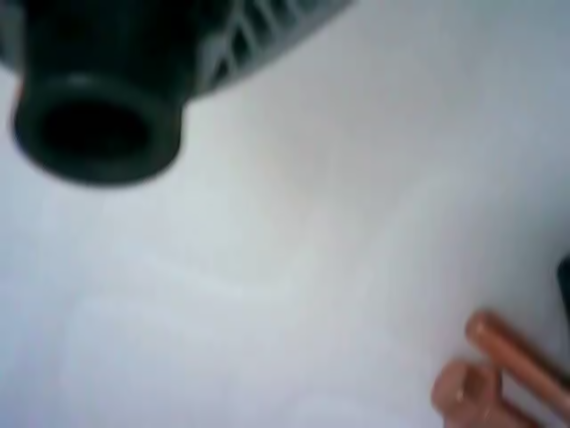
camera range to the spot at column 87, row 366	172 mm
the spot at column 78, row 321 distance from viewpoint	180 mm
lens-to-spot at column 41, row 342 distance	172 mm
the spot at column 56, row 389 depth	165 mm
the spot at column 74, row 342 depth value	175 mm
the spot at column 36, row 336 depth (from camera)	173 mm
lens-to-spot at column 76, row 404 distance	165 mm
